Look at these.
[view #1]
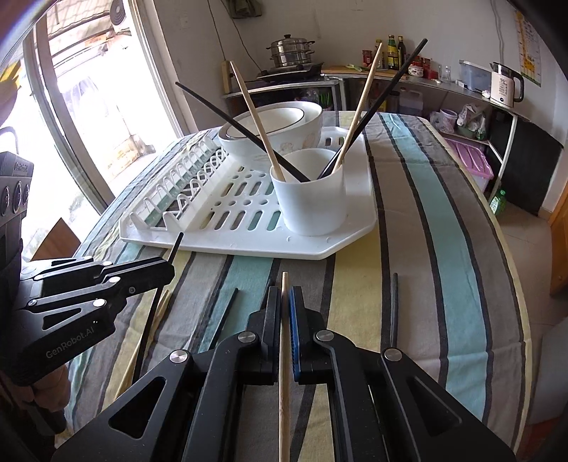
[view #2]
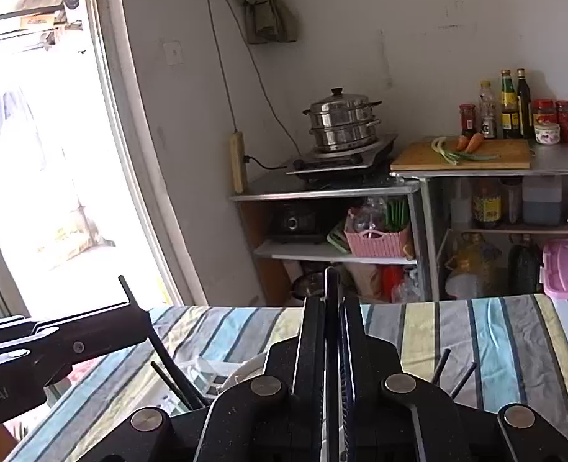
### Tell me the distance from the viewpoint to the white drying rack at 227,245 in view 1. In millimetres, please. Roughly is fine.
220

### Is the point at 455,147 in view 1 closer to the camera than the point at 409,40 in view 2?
yes

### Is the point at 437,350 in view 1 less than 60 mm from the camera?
no

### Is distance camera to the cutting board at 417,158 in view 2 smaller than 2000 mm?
yes

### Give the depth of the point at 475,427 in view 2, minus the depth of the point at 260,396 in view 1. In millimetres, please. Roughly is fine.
-66

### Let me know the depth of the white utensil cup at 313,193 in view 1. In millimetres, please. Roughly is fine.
171

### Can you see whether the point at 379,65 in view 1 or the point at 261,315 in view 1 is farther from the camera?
point at 379,65 in view 1

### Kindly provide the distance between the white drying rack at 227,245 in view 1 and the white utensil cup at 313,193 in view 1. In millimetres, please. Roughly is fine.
104

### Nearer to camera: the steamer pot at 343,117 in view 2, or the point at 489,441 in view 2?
point at 489,441 in view 2

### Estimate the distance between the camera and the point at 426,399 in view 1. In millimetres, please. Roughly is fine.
43

